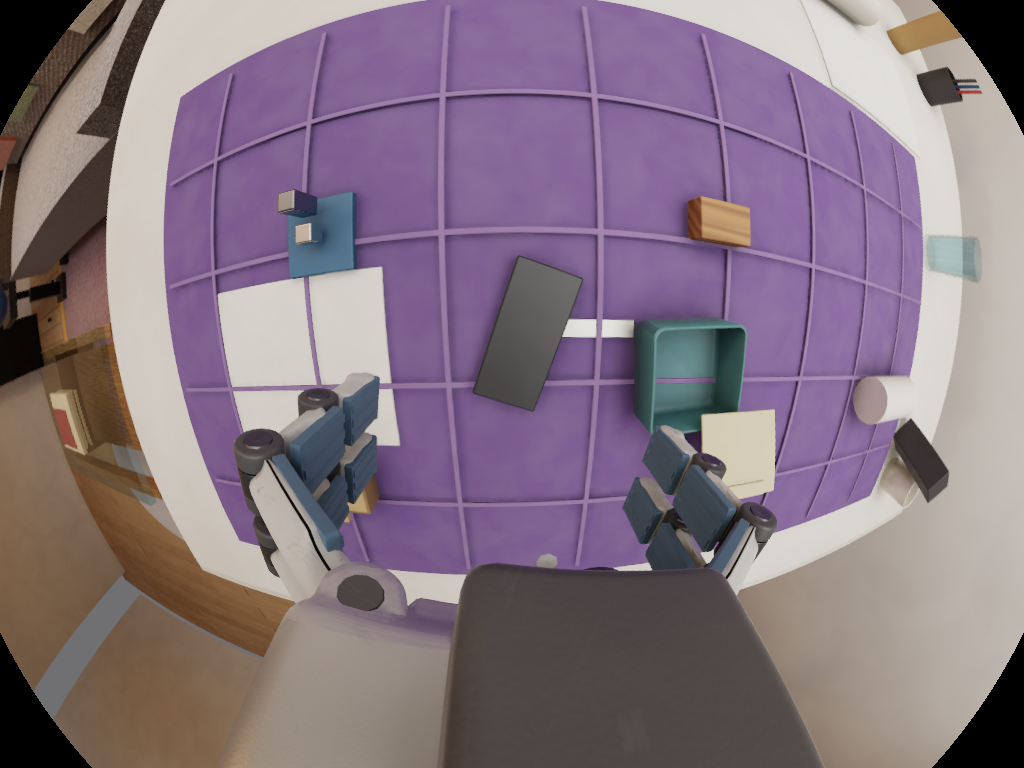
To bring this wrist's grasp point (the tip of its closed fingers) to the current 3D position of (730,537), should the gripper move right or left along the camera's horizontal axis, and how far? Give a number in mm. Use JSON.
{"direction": "right", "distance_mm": 58}

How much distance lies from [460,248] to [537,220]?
7.2 cm

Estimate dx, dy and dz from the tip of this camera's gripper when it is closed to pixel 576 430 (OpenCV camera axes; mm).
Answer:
(65, 18, 193)

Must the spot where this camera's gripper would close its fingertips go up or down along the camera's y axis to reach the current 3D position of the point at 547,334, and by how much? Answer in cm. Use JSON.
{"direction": "up", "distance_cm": 7.2}

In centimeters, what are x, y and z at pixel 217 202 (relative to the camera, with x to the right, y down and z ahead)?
(-33.8, -20.8, 25.0)

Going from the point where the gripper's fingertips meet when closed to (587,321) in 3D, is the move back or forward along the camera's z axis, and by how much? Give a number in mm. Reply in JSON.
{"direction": "forward", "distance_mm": 156}

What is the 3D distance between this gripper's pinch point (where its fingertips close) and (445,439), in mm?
207

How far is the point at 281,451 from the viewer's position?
7.3 centimetres

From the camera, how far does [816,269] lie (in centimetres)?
28.0

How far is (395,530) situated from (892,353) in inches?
32.27

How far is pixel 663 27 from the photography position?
7.85 inches

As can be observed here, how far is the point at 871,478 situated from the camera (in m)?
0.40

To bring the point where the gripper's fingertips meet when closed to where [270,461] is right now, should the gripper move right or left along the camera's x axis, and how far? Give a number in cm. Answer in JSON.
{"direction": "left", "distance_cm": 5.9}

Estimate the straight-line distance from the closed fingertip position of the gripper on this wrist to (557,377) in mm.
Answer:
184

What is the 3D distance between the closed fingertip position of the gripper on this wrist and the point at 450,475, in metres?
0.23

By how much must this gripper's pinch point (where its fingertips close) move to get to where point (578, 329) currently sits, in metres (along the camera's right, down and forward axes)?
(0.060, -0.079, 0.158)

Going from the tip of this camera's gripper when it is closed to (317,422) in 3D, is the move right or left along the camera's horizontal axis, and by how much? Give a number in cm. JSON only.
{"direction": "left", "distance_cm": 5.8}

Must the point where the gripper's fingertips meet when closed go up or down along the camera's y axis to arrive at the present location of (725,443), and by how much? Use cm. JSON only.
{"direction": "down", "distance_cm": 2.7}

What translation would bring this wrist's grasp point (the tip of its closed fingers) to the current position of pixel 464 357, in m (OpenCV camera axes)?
(-0.044, -0.054, 0.168)

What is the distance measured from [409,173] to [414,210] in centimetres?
3.7
